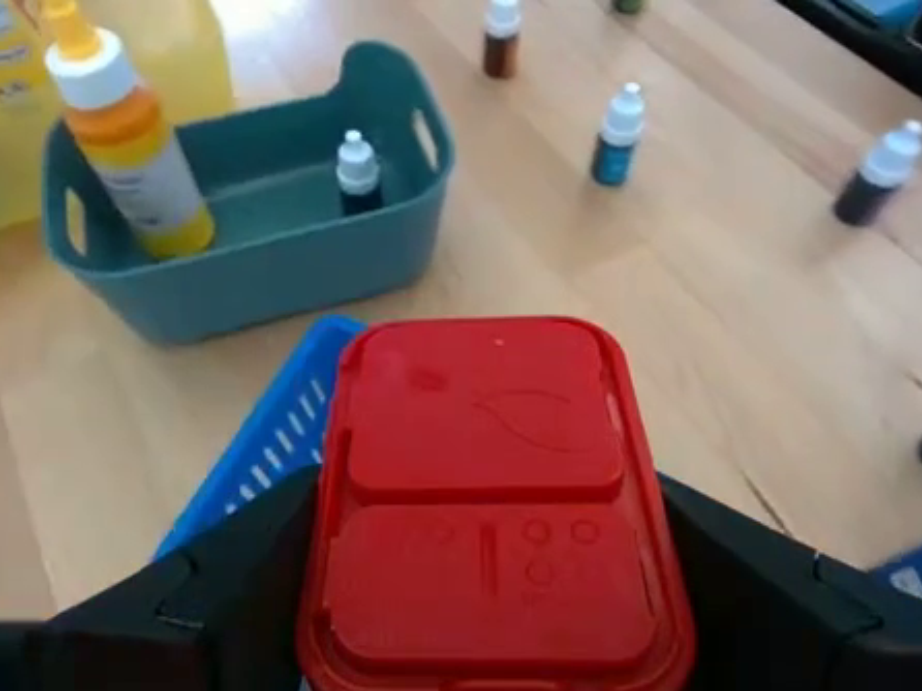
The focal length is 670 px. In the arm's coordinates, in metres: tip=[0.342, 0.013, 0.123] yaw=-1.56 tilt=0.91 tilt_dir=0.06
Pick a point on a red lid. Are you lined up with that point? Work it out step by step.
Red lid: pixel (495, 613)
Where the gripper would land if lowered straight down: (473, 495)
Offset right in the picture ≈ 0.001 m
Offset up in the picture ≈ -0.025 m
Picture right, in the arm's axes = (cos(yaw), sin(yaw)) = (cos(-1.56), sin(-1.56)) = (0.011, -1.000)
Picture up, in the arm's axes = (-sin(yaw), cos(yaw)) = (1.000, 0.011)
Move = offset right × picture right + offset up × picture up = 0.001 × (0.011, -1.000) + (-0.025) × (1.000, 0.011) = (-0.025, -0.001) m
Goal = tip + move = (0.342, 0.013) + (-0.025, -0.001) = (0.317, 0.012) m
Length of the move = √((-0.025)² + (-0.001)²) = 0.025 m
Lined up (within 0.02 m)? 0.025 ≥ 0.02, so no
